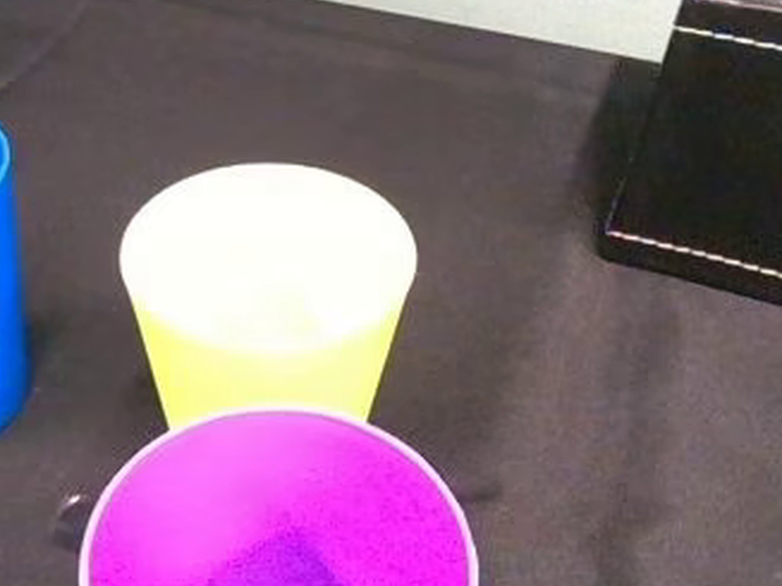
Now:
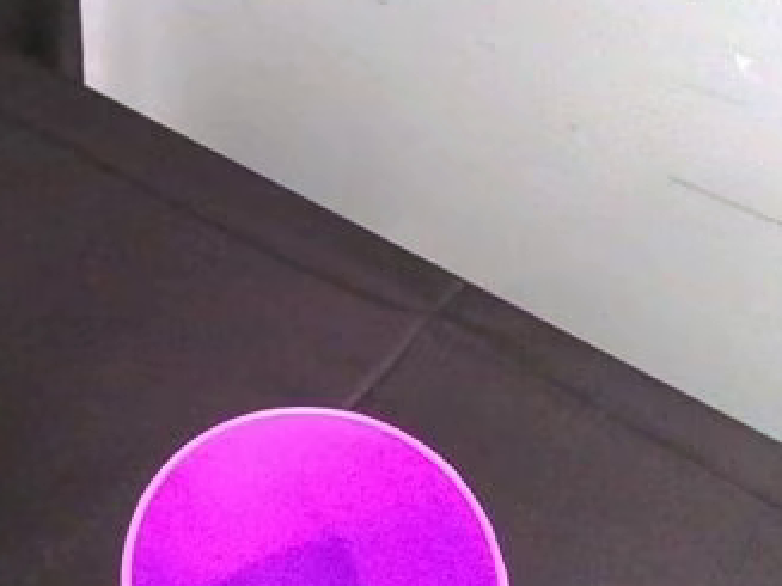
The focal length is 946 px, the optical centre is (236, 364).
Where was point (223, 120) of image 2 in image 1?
out of view
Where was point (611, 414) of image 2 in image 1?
[270, 24]
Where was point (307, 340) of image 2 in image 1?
out of view
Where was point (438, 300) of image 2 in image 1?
out of view
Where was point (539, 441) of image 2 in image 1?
[206, 53]
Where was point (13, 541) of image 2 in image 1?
out of view
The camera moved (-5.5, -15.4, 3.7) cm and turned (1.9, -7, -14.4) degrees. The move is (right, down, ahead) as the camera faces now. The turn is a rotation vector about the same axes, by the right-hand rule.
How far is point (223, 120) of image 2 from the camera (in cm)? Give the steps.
Same point in image 1: out of view, so can't triangulate
Depth ≈ 90.4 cm
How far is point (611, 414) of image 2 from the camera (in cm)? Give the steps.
Same point in image 1: (270, 24)
Lens distortion: small
Without the rotation = (270, 24) rotated by (-1.9, 7, 14.4) degrees = (465, 87)
Parallax in y = 87 - 414 = -327 px
Pixels from centre = 87 - 364 = -277 px
Depth = (focal length × move down - pixels from centre × move ahead) / parallax = (946 × (-15.4) - (-277) × 3.7) / (-327) = (-14568.4 - (-1024.9)) / (-327) = -13543.5 / (-327) = 41.4 cm
